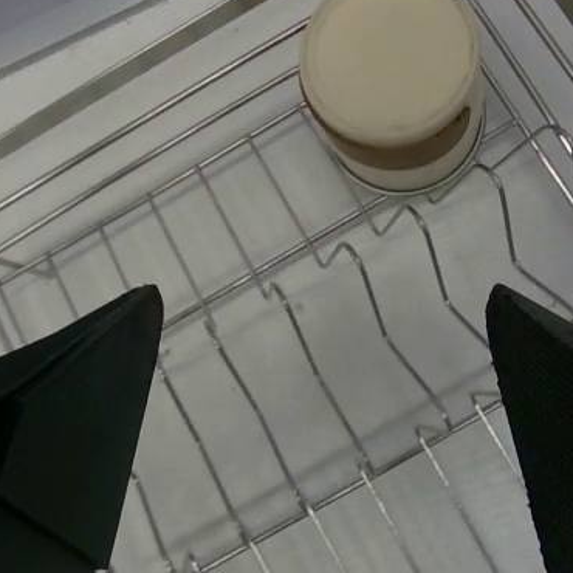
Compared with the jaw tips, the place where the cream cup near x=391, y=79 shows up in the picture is higher.
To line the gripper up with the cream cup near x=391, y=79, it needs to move 0.024 m right.
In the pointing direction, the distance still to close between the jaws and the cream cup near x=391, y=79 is 0.089 m.
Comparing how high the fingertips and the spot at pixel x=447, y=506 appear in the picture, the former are higher.
